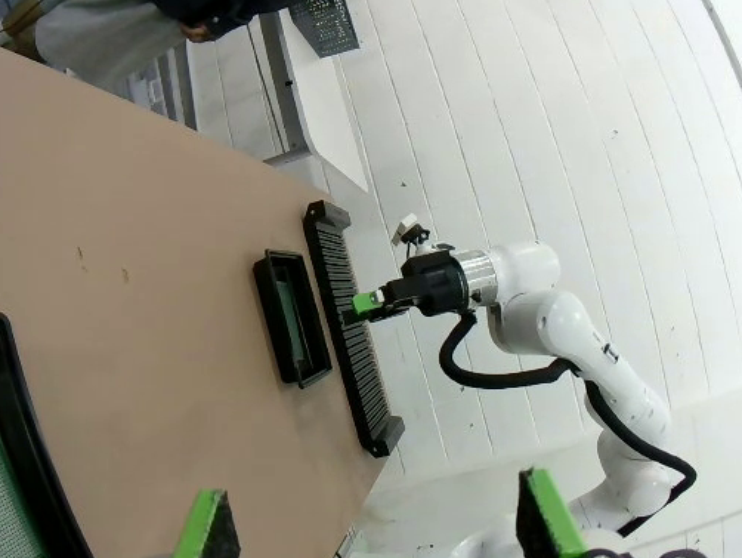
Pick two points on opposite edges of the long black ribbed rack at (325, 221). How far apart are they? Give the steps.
True span ~ 46.8 cm
Edges: (321, 202), (386, 454)
Span in the image = sqrt((386 - 321)**2 + (454 - 202)**2) = 260 px
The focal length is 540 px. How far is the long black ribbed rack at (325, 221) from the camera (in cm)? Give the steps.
Distance = focal length * true span / span in the image = 540 * 46.8 / 260 = 97.2 cm
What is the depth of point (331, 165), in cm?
132.3
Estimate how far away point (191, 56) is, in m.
2.245
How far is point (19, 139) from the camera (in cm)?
31.4
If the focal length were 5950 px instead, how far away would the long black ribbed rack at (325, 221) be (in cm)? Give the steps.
Distance = focal length * true span / span in the image = 5950 * 46.8 / 260 = 1071.0 cm
